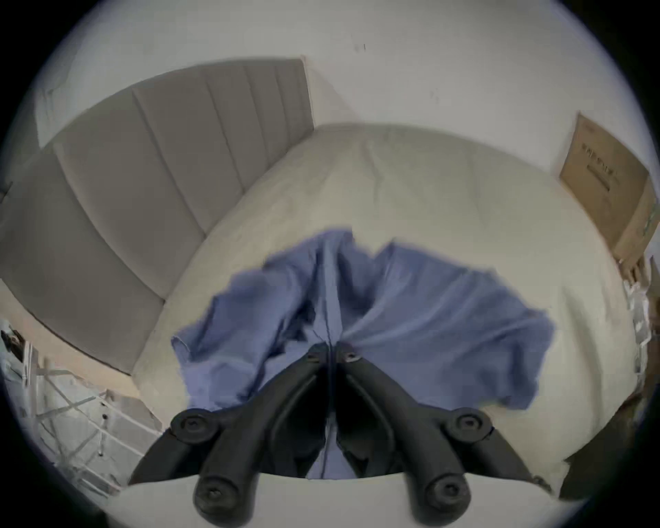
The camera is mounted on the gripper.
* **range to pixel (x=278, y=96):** 0.45 metres.
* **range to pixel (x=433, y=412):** 0.05 metres.
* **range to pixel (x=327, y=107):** 0.76 metres.
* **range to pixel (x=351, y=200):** 0.43 metres.
